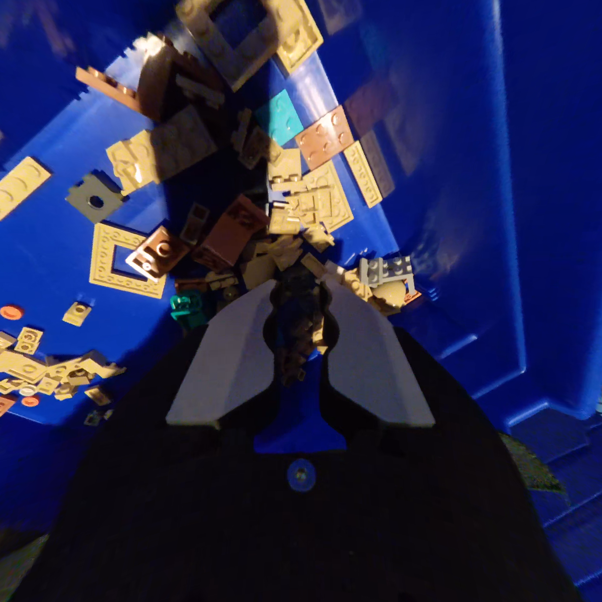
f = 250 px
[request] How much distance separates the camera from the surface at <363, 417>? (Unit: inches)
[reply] 2.6 in
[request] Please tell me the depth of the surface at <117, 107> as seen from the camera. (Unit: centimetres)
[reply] 9.8 cm
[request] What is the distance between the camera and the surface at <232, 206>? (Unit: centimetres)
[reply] 10.9 cm
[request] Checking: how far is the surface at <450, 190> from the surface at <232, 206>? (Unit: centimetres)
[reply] 8.5 cm
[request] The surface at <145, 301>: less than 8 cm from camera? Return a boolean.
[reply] false
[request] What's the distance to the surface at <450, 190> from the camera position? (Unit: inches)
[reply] 3.5 in
